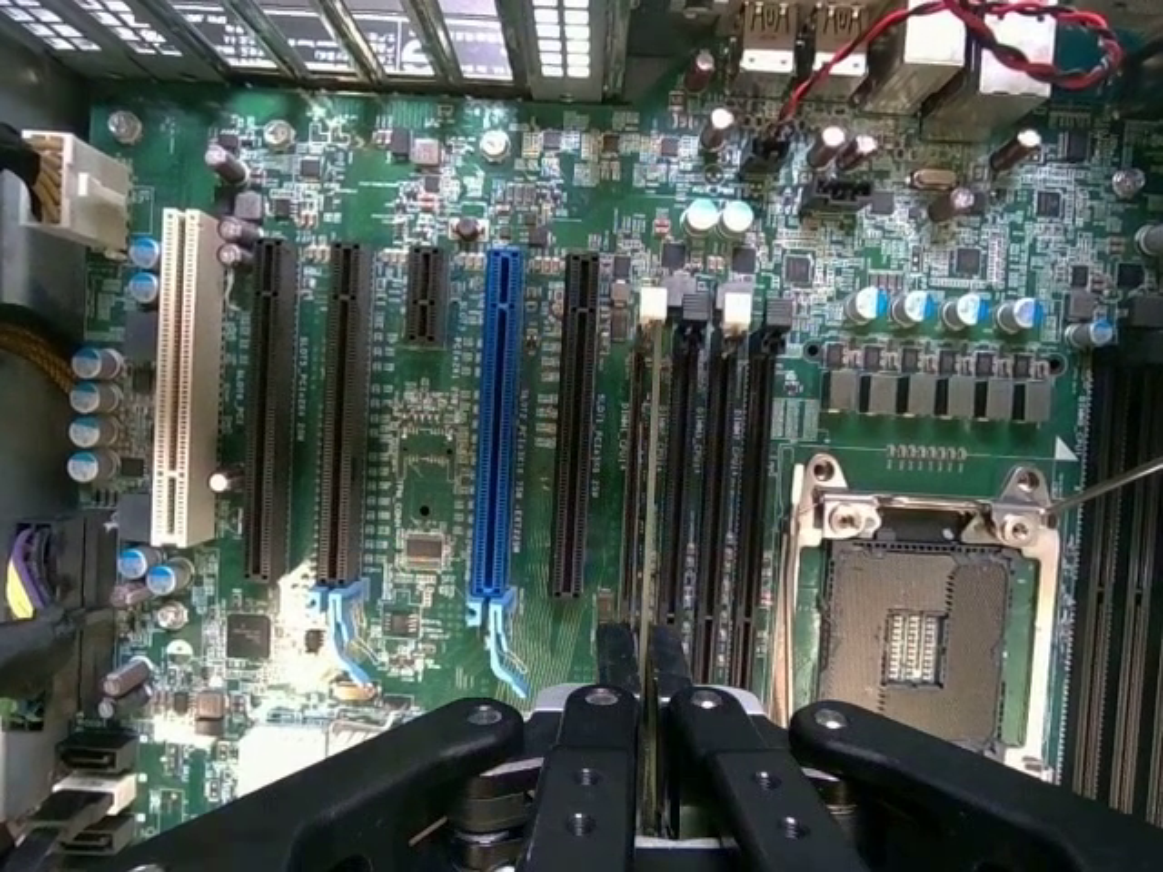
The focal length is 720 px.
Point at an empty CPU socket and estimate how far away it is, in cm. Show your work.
Pixel: (916, 627)
Endpoints: (824, 635), (1004, 648)
Span in the image = √((1004 − 824)² + (648 − 635)²) = 180 px
True span ≈ 4.9 cm
Depth = focal length × true span / span in the image = 720 × 4.9 / 180 = 19.6 cm
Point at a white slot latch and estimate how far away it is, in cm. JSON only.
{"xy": [656, 306], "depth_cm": 17.3}
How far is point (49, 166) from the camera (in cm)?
16.5
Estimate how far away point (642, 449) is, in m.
0.19
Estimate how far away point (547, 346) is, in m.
0.19
